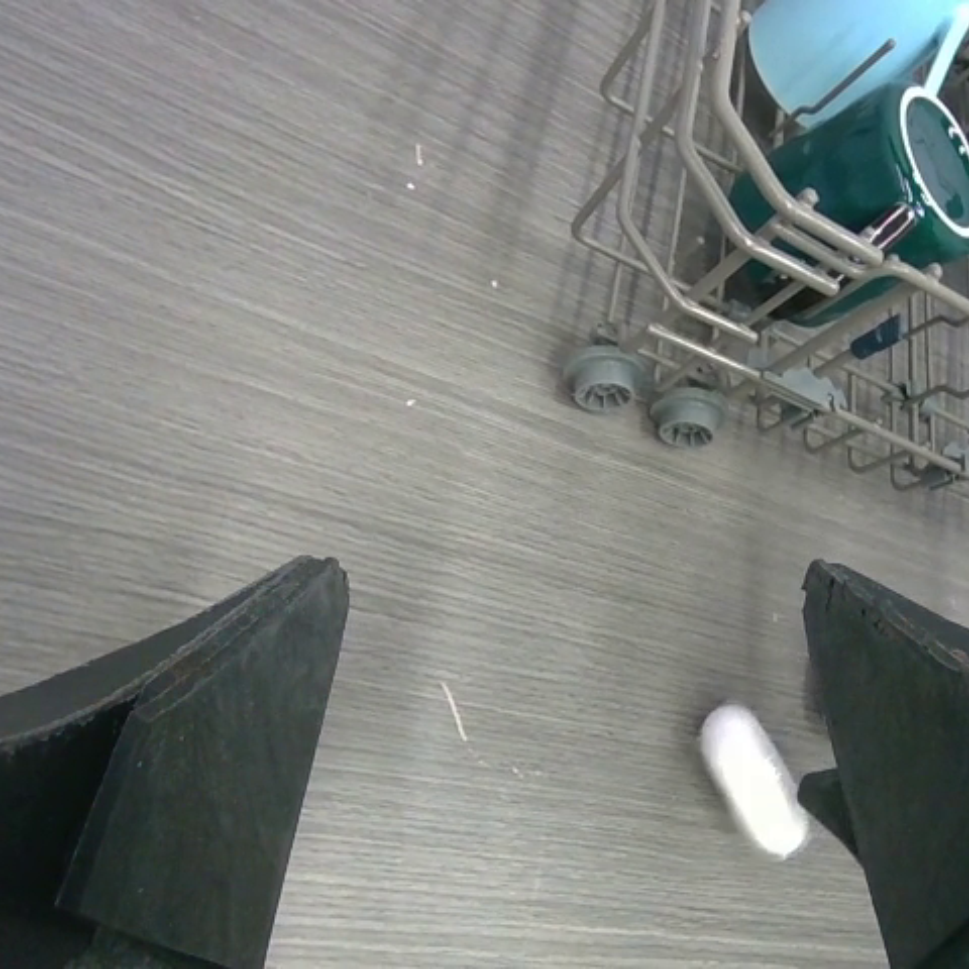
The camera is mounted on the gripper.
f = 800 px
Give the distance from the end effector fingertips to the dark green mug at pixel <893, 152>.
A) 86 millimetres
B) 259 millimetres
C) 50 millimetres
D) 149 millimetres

B) 259 millimetres

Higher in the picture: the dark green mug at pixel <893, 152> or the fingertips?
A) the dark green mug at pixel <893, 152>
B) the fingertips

A) the dark green mug at pixel <893, 152>

